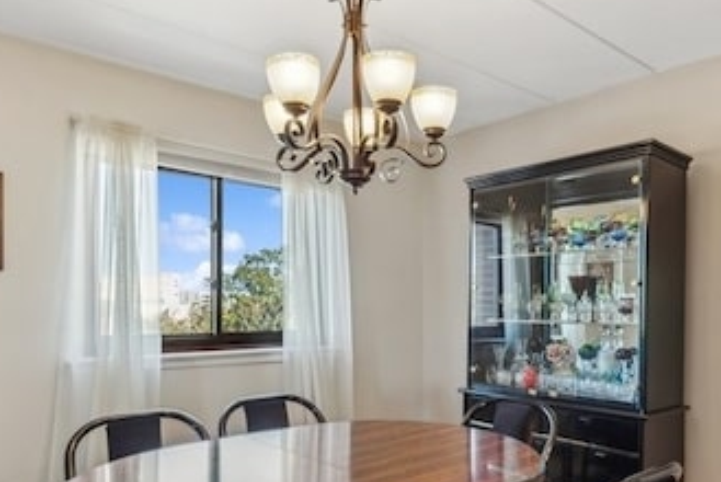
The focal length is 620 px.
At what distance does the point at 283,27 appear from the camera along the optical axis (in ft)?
9.41

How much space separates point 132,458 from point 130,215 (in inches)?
57.3

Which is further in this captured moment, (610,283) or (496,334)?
(496,334)

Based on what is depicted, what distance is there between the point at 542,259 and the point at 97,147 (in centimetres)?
248

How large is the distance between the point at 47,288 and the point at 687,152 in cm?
327

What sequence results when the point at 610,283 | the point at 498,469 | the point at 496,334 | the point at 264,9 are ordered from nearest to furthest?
the point at 498,469 → the point at 264,9 → the point at 610,283 → the point at 496,334

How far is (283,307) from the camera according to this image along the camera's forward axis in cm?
379

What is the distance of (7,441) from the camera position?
2.91m

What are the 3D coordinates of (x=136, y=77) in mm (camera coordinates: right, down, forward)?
(-1169, -855, 3432)

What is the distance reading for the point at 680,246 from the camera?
305 centimetres

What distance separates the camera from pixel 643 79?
11.0 feet

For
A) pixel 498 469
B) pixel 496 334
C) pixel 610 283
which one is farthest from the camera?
pixel 496 334

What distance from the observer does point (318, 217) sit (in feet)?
12.8

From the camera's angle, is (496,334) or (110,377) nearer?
(110,377)

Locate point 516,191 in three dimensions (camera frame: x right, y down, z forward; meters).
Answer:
(0.95, -0.29, 3.70)

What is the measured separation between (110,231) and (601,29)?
254 cm

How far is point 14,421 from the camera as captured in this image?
2934 mm

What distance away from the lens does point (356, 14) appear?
2.11 meters

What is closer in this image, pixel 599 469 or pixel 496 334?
pixel 599 469

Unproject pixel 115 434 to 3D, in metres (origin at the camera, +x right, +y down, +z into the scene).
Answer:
(-0.96, 0.78, 2.48)

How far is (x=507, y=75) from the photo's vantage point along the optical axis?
3.37 meters

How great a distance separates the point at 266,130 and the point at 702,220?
2.52 metres

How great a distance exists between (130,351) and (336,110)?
6.38 ft
